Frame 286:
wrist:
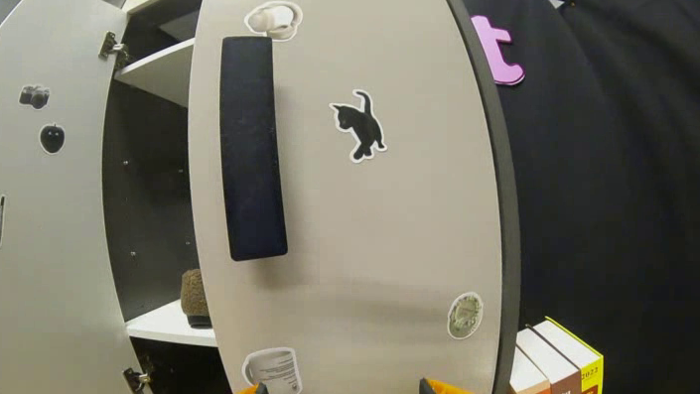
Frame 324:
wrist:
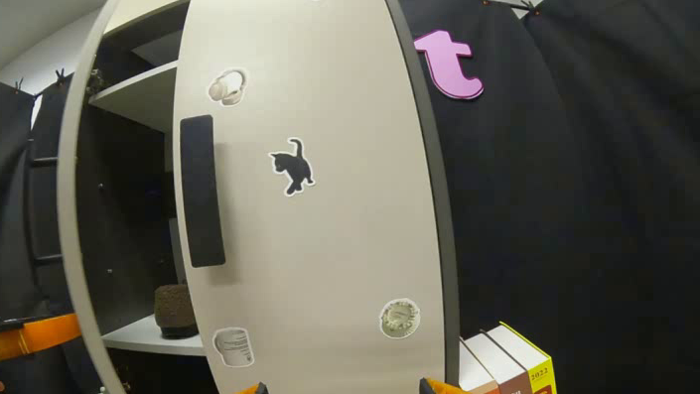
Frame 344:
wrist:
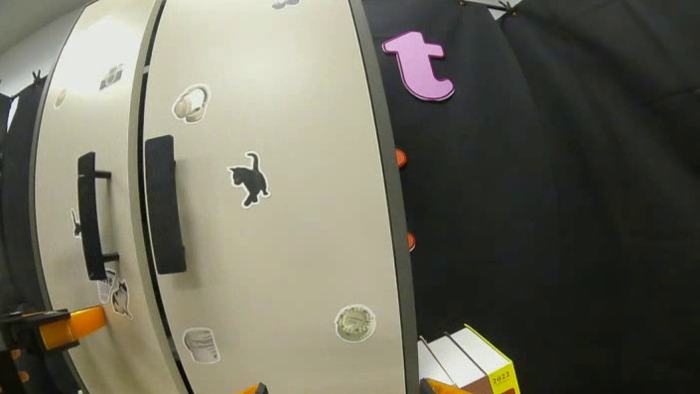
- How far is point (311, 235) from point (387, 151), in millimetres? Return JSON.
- {"value_mm": 123}
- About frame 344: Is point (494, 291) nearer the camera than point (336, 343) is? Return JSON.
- {"value": false}
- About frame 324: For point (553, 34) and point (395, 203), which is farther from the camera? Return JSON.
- {"value": "point (553, 34)"}
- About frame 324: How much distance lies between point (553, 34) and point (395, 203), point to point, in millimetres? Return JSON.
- {"value_mm": 1106}
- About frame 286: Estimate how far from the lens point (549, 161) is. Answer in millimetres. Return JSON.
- {"value_mm": 703}
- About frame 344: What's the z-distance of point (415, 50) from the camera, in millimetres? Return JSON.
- {"value_mm": 897}
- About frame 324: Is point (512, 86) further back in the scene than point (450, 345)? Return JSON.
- {"value": true}
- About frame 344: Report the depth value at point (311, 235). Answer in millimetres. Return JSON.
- {"value_mm": 298}
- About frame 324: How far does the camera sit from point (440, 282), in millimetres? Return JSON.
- {"value_mm": 301}
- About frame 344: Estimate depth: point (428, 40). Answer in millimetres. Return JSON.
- {"value_mm": 910}
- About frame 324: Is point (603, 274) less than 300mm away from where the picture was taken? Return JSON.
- {"value": false}
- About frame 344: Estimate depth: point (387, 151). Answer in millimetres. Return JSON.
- {"value_mm": 321}
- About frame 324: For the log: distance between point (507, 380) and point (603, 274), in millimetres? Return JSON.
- {"value_mm": 644}
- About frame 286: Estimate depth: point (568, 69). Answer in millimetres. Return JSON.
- {"value_mm": 724}
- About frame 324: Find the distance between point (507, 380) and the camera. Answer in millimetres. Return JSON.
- {"value_mm": 287}
